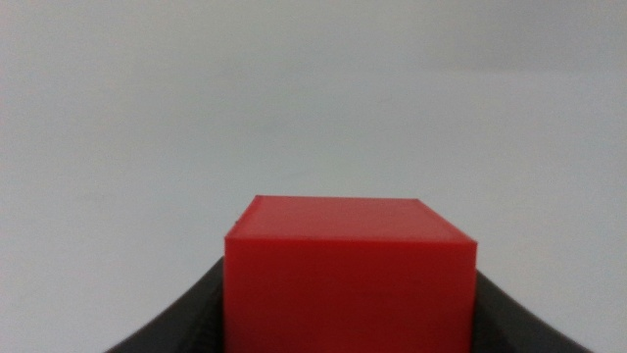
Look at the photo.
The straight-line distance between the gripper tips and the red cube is 2.8 centimetres.
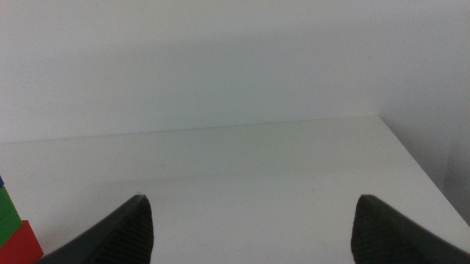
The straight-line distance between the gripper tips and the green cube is 34.0 centimetres.
